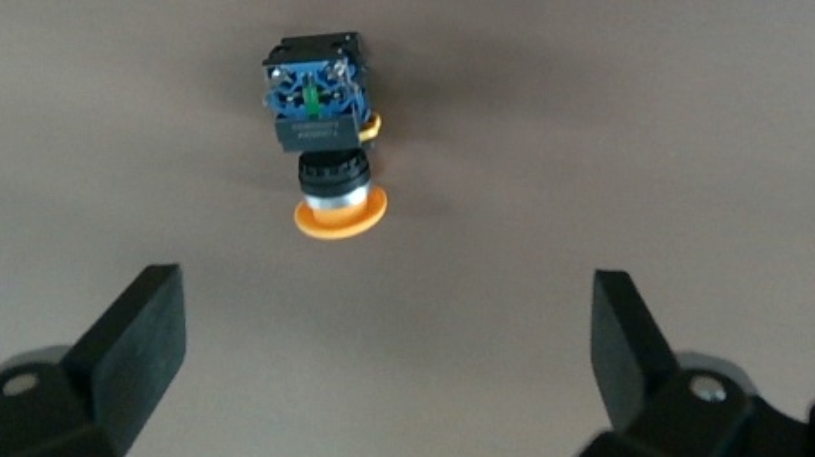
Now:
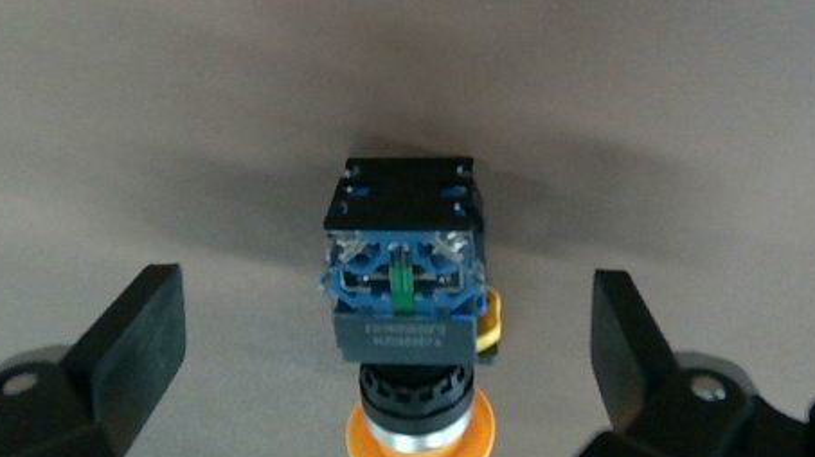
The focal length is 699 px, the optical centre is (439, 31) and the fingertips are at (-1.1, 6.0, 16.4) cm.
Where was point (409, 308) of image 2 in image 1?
[316, 112]
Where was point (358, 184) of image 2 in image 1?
[286, 46]
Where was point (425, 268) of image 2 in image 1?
[324, 87]
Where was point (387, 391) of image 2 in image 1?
[311, 171]
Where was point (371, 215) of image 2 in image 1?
[289, 56]
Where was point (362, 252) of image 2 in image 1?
[286, 79]
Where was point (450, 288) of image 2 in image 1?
[339, 99]
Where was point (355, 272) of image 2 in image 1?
[284, 93]
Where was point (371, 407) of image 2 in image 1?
[303, 184]
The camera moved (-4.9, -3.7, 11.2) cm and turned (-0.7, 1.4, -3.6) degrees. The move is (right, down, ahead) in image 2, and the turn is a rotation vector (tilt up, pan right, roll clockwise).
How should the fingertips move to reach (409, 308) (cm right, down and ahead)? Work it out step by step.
Same point in image 1: (316, 112)
Lens distortion: small
Without the rotation = (316, 112) rotated by (0.7, -1.4, 3.6) degrees = (294, 95)
Parallax in y = 95 - 308 = -213 px
Pixels from centre = 95 - 31 = 64 px
Depth = (focal length * move down - pixels from centre * move ahead) / parallax = (699 * (-3.7) - 64 * 11.2) / (-213) = (-2586.3 - 716.8) / (-213) = -3303.1 / (-213) = 15.5 cm
Right of the camera = (x - centre x) * depth / focal length = (409 - 439) * 15.5 / 699 = -0.7 cm
Down from the camera = (y - centre y) * depth / focal length = (308 - 31) * 15.5 / 699 = 6.1 cm
From the fingertips = (right, down, depth) - fingertips = (-0.7, 6.1, 15.5) - (-1.1, 6.0, 16.4) = (0.4, 0.1, -0.9) cm
Between the fingers? yes
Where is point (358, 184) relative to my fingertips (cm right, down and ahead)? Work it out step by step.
Same point in image 1: (286, 46)
Lens distortion: small
Without the rotation = (286, 46) rotated by (0.7, -1.4, 3.6) degrees = (268, 27)
Parallax in y = 27 - 184 = -157 px
Pixels from centre = 27 - 31 = -4 px
Depth = (focal length * move down - pixels from centre * move ahead) / parallax = (699 * (-3.7) - (-4) * 11.2) / (-157) = (-2586.3 - (-44.8)) / (-157) = -2541.5 / (-157) = 16.2 cm
Right of the camera = (x - centre x) * depth / focal length = (358 - 439) * 16.2 / 699 = -1.9 cm
Down from the camera = (y - centre y) * depth / focal length = (184 - 31) * 16.2 / 699 = 3.5 cm
From the fingertips = (right, down, depth) - fingertips = (-1.9, 3.5, 16.2) - (-1.1, 6.0, 16.4) = (-0.8, -2.5, -0.2) cm
Between the fingers? no
